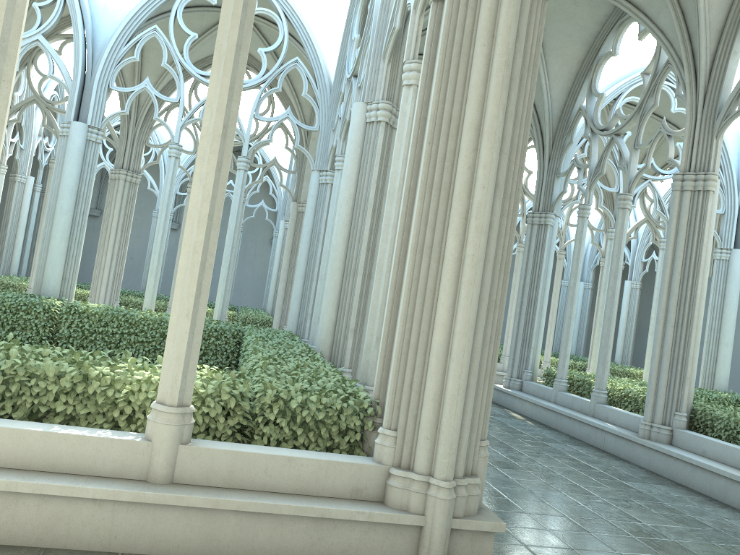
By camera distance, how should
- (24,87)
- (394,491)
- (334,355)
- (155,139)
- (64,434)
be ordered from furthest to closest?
(155,139)
(24,87)
(334,355)
(394,491)
(64,434)

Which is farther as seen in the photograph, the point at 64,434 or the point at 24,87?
the point at 24,87

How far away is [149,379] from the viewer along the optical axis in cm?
419

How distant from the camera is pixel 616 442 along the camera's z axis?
9225mm

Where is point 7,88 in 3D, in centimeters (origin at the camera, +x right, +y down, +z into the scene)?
(-209, -109, 369)

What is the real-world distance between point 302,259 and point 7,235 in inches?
479

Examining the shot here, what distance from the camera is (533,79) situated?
4.34 metres

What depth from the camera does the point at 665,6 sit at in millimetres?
9229

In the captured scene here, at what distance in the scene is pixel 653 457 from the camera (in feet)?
27.5

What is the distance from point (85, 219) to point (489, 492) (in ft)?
29.6

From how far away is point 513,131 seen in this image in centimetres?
421

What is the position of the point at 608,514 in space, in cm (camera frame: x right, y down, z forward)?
(219, 218, 590)

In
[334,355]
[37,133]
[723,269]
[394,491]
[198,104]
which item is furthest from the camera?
[37,133]

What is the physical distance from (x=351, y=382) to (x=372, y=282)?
8.48 ft

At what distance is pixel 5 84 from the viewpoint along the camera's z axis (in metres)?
3.68

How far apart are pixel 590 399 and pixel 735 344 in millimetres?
16890

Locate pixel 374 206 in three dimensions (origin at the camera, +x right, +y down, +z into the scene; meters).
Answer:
(0.06, -0.86, 7.77)

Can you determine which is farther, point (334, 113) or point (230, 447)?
point (334, 113)

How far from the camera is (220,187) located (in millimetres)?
3904

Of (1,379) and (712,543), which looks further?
(712,543)

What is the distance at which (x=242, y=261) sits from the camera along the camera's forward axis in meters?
29.2

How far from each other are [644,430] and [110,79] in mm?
10682

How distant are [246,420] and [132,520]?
1023 millimetres
